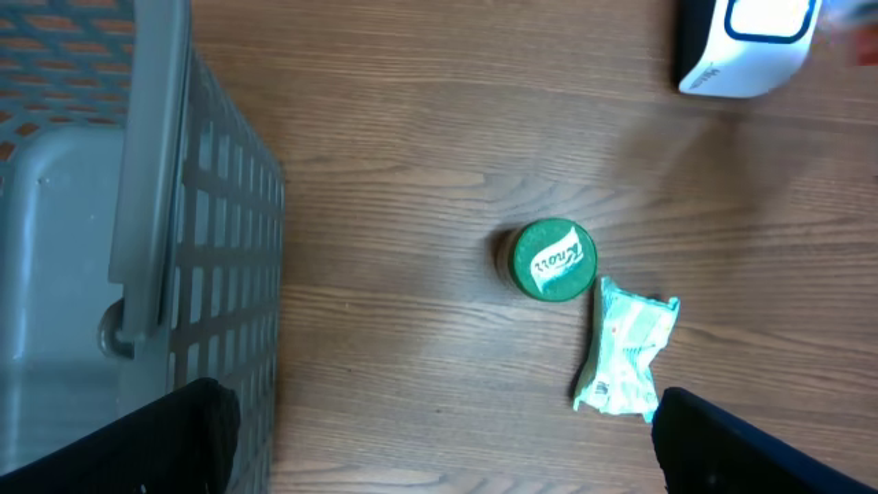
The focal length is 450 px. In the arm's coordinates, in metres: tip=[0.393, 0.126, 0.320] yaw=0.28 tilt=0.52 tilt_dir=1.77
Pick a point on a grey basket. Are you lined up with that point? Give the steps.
Grey basket: pixel (141, 176)
Where the gripper would land: (423, 305)
Offset right in the picture ≈ -0.097 m
Offset up in the picture ≈ 0.060 m
Picture right, in the arm's axes = (cos(yaw), sin(yaw)) = (cos(0.28), sin(0.28)) = (0.961, 0.276)
Picture up, in the arm's axes = (-sin(yaw), cos(yaw)) = (-0.276, 0.961)
Move = offset right × picture right + offset up × picture up = -0.097 × (0.961, 0.276) + 0.060 × (-0.276, 0.961) = (-0.110, 0.031) m
New position = tip + move = (0.393, 0.126) + (-0.110, 0.031) = (0.283, 0.157) m
Length of the move = √((-0.110)² + 0.031²) = 0.114 m
Lined up (within 0.02 m)? 0.114 ≥ 0.02, so no
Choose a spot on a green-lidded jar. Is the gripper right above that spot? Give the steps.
Green-lidded jar: pixel (546, 258)
Where the gripper would land: (423, 305)
Offset right in the picture ≈ 0.091 m
Offset up in the picture ≈ 0.041 m
Picture right, in the arm's axes = (cos(yaw), sin(yaw)) = (cos(0.28), sin(0.28)) = (0.961, 0.276)
Picture up, in the arm's axes = (-sin(yaw), cos(yaw)) = (-0.276, 0.961)
Move = offset right × picture right + offset up × picture up = 0.091 × (0.961, 0.276) + 0.041 × (-0.276, 0.961) = (0.076, 0.065) m
New position = tip + move = (0.393, 0.126) + (0.076, 0.065) = (0.469, 0.191) m
Length of the move = √(0.076² + 0.065²) = 0.100 m
Lined up (within 0.02 m)? 0.100 ≥ 0.02, so no
